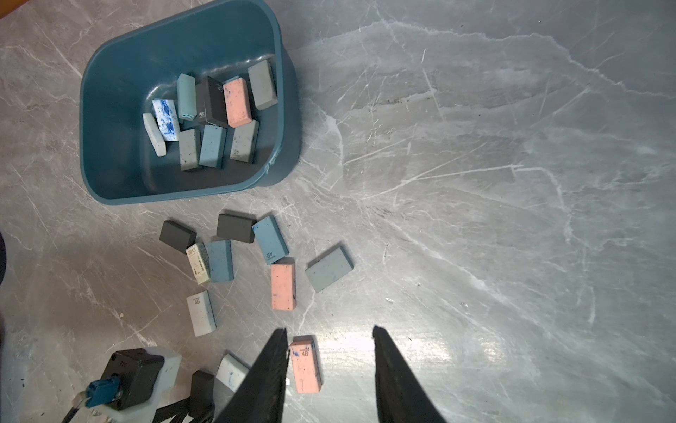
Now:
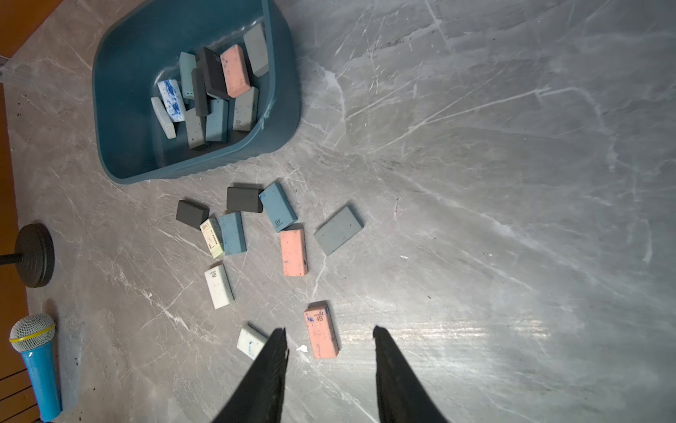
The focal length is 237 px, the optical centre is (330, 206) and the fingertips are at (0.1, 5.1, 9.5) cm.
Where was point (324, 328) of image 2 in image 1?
[309, 364]
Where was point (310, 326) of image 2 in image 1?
[295, 360]
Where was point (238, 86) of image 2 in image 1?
[239, 118]
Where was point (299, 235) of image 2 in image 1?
[290, 270]
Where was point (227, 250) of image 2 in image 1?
[213, 277]
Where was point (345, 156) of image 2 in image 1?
[340, 198]
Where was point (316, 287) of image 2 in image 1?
[303, 321]
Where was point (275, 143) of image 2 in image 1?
[274, 180]
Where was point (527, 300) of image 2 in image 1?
[495, 348]
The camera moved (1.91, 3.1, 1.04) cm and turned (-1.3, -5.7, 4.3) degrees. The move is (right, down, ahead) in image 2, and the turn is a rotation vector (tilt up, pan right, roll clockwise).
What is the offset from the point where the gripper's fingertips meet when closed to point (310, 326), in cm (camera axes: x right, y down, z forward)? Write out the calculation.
Match in image 1: (295, 360)
Lens distortion: small, but non-square pixels can throw off triangulation
Depth: about 23.9 cm
Right of the camera: about -2.0 cm
Down from the camera: about 11.3 cm
From the fingertips = (right, down, depth) - fingertips = (-2.0, 11.3, 23.9) - (0.1, 5.1, 9.5) = (-2.1, 6.2, 14.4) cm
Between the fingers? no
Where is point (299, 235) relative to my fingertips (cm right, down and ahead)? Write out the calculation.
Match in image 1: (290, 270)
Lens distortion: small, but non-square pixels can throw off triangulation
Depth: about 24.2 cm
Right of the camera: about -3.2 cm
Down from the camera: about 2.8 cm
From the fingertips = (right, down, depth) - fingertips = (-3.2, 2.8, 24.2) - (0.1, 5.1, 9.5) = (-3.3, -2.3, 14.7) cm
Between the fingers? no
